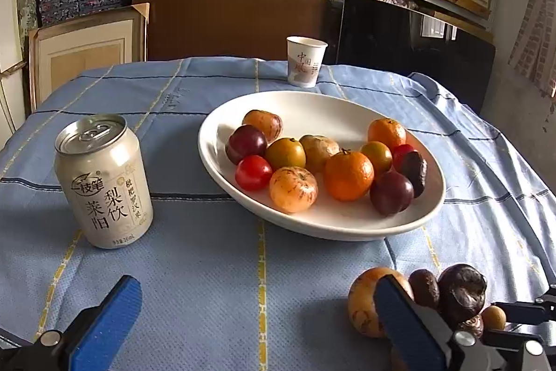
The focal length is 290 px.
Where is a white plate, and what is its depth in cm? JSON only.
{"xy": [306, 113], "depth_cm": 36.8}
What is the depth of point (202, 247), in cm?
21.6
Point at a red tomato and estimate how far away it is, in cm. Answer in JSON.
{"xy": [255, 172], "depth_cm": 23.6}
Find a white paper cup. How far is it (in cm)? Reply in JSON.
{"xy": [304, 52], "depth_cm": 44.0}
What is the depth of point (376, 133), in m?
0.305
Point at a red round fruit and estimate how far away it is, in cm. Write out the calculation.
Pixel: (247, 140)
Opposite edges: (225, 149), (264, 136)
Size in pixels = √((264 − 225)² + (149 − 136)²) = 41 px
True size ≈ 3.8 cm
Distance = focal length × true size ÷ size in pixels = 290 × 3.8 ÷ 41 = 26.9 cm
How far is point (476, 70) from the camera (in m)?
1.120
